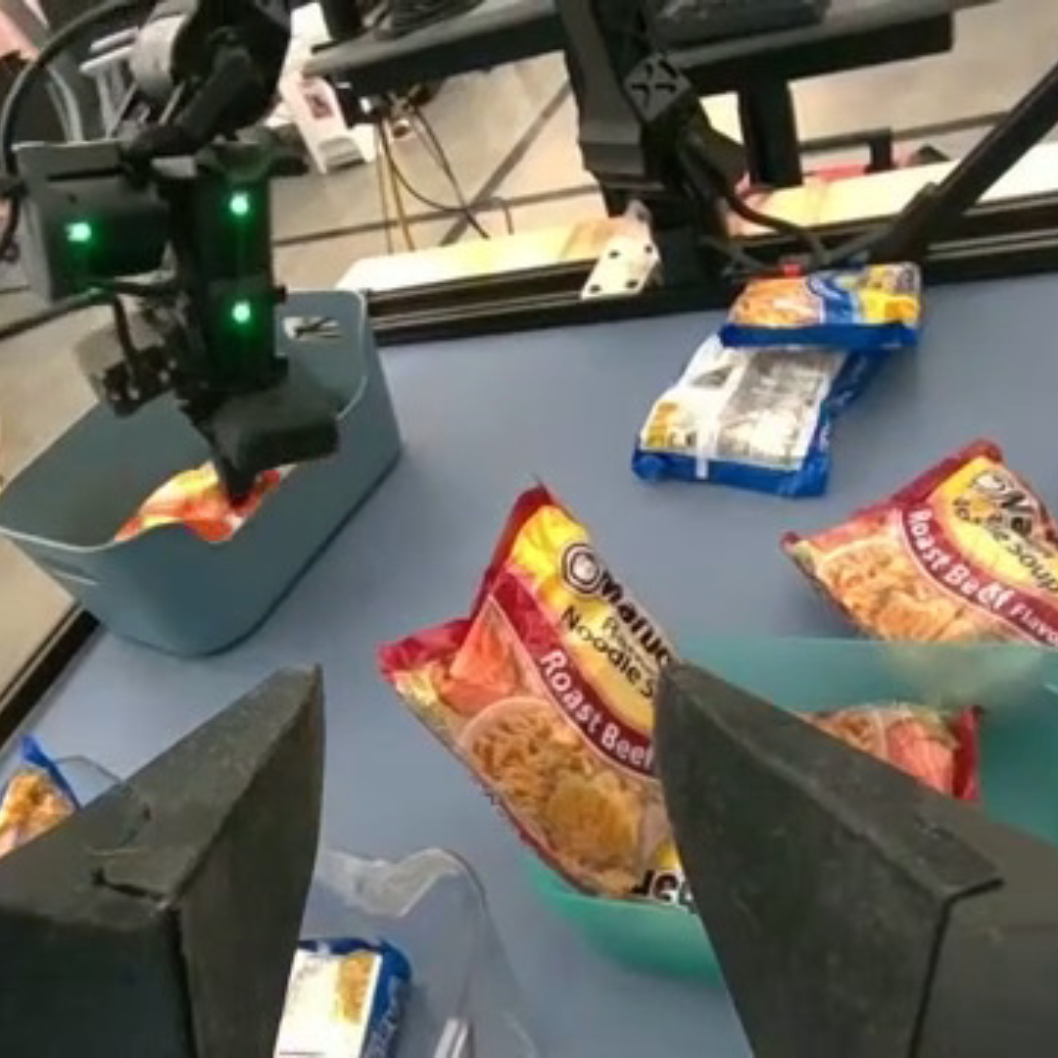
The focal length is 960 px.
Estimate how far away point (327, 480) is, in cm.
64.8
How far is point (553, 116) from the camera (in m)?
3.61
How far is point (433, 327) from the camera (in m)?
0.84
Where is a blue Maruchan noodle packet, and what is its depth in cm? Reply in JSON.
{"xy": [348, 985], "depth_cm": 38.0}
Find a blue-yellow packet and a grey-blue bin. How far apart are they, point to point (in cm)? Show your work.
Blue-yellow packet: pixel (844, 307), depth ≈ 54.4 cm
Grey-blue bin: pixel (177, 592), depth ≈ 57.9 cm
Gap across the image ≈ 42.4 cm
Depth gap = 57.9 - 54.4 = 3.5 cm
Straight-line distance = sqrt(gap across the image^2 + depth gap^2) = sqrt(42.4^2 + 3.5^2) = 42.5 cm
